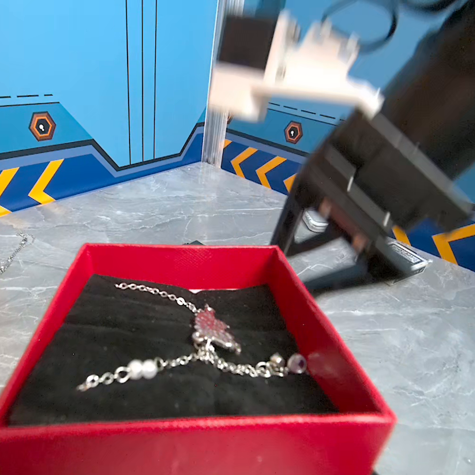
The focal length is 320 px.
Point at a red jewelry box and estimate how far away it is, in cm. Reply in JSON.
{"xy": [87, 472], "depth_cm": 6.0}
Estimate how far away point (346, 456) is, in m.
0.06
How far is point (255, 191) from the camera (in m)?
0.71
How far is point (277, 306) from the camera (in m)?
0.12
